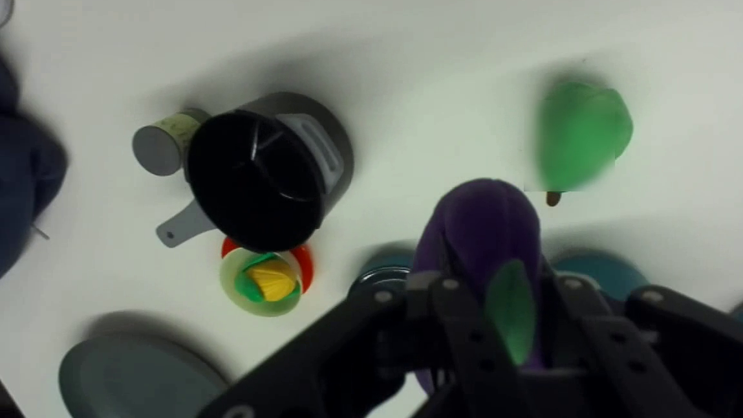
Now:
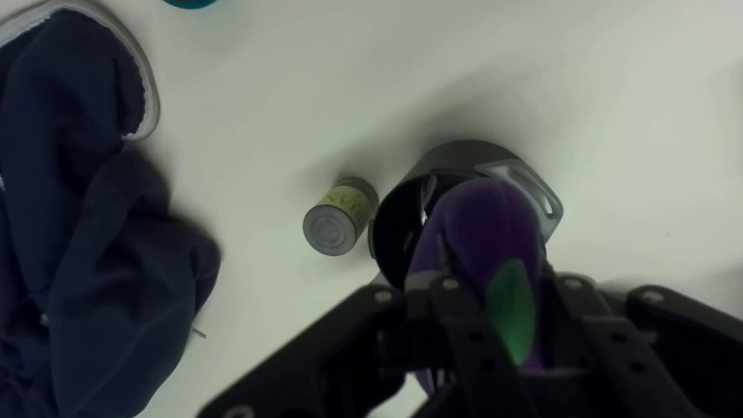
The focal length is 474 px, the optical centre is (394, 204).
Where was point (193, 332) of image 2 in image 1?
[36, 232]
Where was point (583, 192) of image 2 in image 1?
[392, 159]
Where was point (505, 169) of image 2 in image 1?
[300, 122]
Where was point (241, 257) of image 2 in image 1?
[87, 167]
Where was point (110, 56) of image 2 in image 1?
out of view
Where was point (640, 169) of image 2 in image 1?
[437, 147]
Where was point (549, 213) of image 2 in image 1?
[331, 166]
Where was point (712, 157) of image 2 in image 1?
[491, 147]
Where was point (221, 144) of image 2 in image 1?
[74, 52]
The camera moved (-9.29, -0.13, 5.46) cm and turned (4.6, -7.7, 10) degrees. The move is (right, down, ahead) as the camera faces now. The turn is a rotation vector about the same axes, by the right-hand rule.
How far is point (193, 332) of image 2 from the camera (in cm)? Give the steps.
Match in image 1: (36, 232)
Lens distortion: small
With the camera's turn undone = (36, 232) rotated by (-4.6, 7.7, -10) degrees = (136, 319)
Shift in x = 136 - 193 = -57 px
Pixels from centre = 136 - 394 = -258 px
Depth = (focal length · move right - pixels from centre · move ahead) / shift = (474 · (-9.29) - (-258) · 5.46) / (-57) = (-4403.46 - (-1408.68)) / (-57) = -2994.78 / (-57) = 52.5 cm
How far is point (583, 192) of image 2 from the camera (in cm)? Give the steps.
Match in image 1: (392, 159)
Lens distortion: small
With the camera's turn undone = (392, 159) rotated by (-4.6, 7.7, -10) degrees = (451, 192)
Shift in x = 451 - 583 = -132 px
Pixels from centre = 451 - 394 = 57 px
Depth = (focal length · move right - pixels from centre · move ahead) / shift = (474 · (-9.29) - 57 · 5.46) / (-132) = (-4403.46 - 311.22) / (-132) = -4714.68 / (-132) = 35.7 cm
